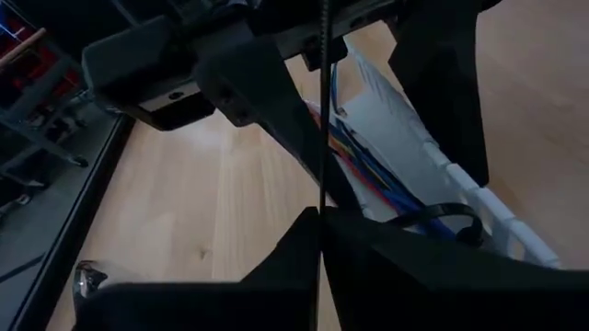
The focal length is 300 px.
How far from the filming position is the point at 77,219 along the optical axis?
30.3 centimetres

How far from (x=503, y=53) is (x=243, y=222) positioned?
0.665 feet

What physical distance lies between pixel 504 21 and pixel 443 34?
0.484ft

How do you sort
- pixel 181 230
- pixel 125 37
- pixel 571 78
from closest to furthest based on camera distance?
pixel 125 37, pixel 571 78, pixel 181 230

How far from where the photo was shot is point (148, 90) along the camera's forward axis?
13.1cm

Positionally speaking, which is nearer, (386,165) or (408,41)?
(408,41)

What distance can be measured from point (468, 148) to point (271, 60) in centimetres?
8.2

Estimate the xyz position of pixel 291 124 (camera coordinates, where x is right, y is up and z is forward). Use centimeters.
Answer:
(-0.2, 1.6, 11.0)

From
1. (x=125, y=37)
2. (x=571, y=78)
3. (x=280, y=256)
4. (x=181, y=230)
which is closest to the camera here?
(x=280, y=256)

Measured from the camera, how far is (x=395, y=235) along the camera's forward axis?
0.06m

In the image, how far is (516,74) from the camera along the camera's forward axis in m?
0.17

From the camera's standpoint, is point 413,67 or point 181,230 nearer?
point 413,67

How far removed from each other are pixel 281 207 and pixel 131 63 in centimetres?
11.9

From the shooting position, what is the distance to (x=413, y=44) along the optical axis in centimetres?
12.0

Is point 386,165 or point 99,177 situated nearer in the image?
point 386,165

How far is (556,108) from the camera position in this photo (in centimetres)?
15.1

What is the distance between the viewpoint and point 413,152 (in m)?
0.17

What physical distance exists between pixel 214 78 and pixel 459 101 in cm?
8.9

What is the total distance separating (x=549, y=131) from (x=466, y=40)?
3.41 inches

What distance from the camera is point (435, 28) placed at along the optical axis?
10.5 centimetres

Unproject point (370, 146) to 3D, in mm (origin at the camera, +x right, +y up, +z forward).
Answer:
(46, 13, 184)

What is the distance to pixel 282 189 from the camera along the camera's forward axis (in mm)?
208

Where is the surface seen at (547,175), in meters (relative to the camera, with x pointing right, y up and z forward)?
(0.115, -0.003, 0.136)
